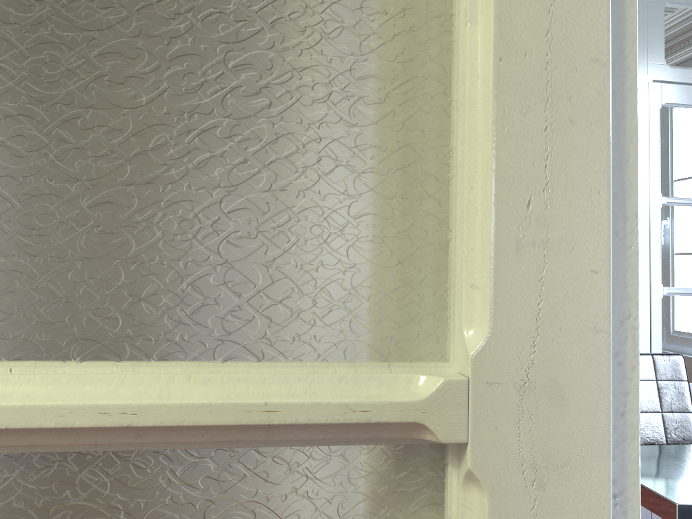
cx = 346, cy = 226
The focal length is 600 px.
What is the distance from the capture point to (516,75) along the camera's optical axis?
12.1 inches

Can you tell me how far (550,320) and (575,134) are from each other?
97 millimetres

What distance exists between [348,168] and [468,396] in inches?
5.1

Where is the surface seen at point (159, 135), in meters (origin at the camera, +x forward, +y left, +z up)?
(0.29, 0.09, 0.04)

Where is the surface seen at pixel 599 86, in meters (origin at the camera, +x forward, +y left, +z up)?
(0.32, -0.13, 0.07)

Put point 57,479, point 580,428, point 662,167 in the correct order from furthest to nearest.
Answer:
point 662,167, point 580,428, point 57,479

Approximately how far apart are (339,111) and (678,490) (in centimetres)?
176

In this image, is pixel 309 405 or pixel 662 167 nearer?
pixel 309 405

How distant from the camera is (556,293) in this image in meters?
0.30

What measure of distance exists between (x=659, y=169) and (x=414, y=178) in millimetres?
2950

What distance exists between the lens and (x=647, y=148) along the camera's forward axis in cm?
286

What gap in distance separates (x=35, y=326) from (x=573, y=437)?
0.27m

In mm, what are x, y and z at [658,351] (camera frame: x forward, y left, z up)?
(2800, -1462, -588)

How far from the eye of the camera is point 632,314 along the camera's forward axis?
33 cm

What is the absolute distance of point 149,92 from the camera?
29cm

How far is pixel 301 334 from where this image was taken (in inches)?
11.7

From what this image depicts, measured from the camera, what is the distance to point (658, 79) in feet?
9.49

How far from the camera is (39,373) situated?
0.27 meters

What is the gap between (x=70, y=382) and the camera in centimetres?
27

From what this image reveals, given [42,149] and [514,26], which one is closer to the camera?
[42,149]

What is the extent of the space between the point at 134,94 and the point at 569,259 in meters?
0.23

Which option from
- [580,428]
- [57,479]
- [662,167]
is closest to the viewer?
[57,479]

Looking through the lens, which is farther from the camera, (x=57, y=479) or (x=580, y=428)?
(x=580, y=428)
